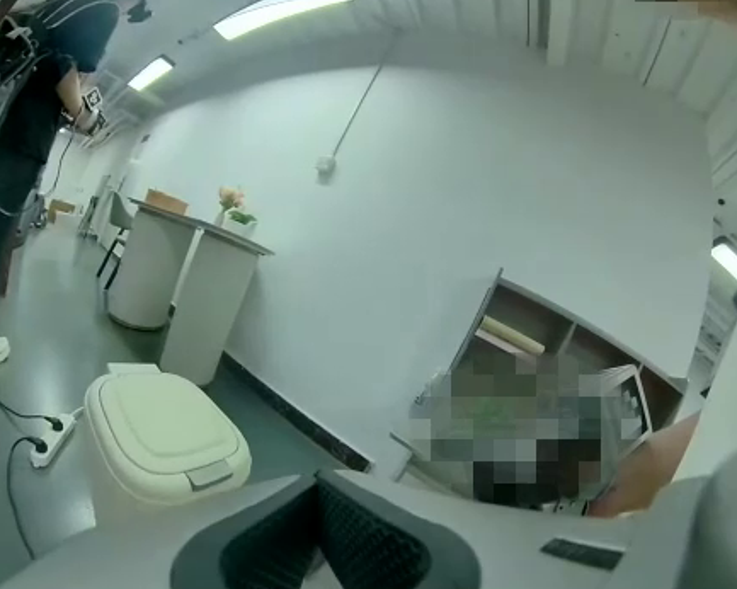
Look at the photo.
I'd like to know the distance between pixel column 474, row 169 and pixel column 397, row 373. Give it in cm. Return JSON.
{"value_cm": 102.0}
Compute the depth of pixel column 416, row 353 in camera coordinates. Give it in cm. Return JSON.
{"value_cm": 109.4}
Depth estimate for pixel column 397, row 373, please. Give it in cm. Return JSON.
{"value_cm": 110.1}
